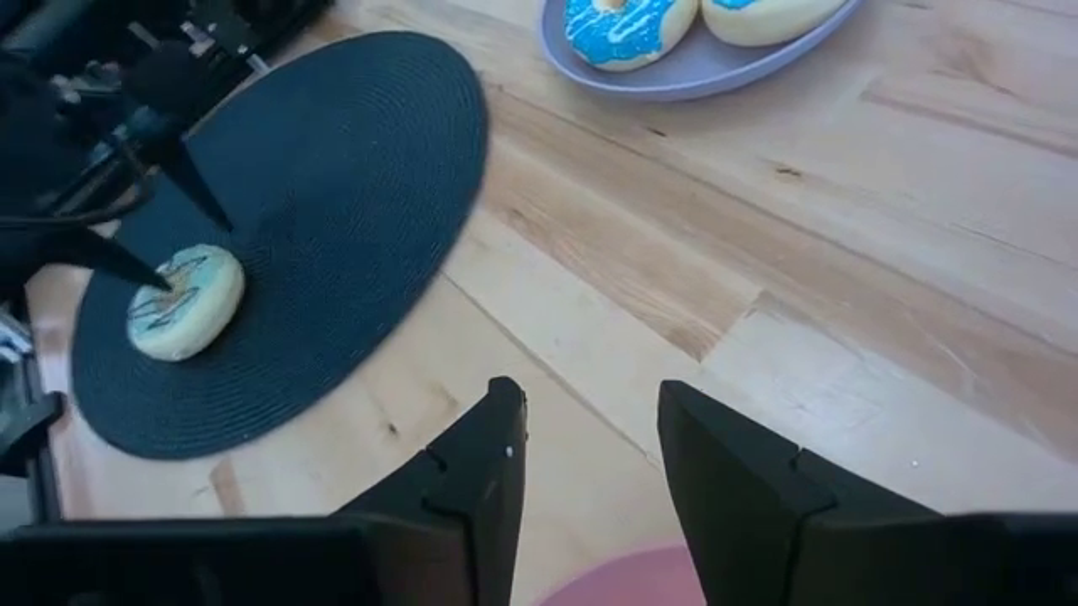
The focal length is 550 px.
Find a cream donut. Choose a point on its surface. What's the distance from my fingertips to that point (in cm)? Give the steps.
Where the fingertips would meet: pixel (593, 402), depth ≈ 10.9 cm
Cream donut: pixel (186, 302), depth ≈ 35.0 cm
Ahead = object depth - fingertip depth = 35.0 - 10.9 = 24.1 cm
Right of the fingertips ≈ -23.8 cm
Down from the fingertips ≈ -2.3 cm
Straight-line distance = sqrt(ahead^2 + right^2 + down^2) = sqrt(24.1^2 + (-23.8)^2 + (-2.3)^2) = 33.9 cm
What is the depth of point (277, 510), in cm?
27.7
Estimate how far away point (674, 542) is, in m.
0.201
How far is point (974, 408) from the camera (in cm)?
18.6
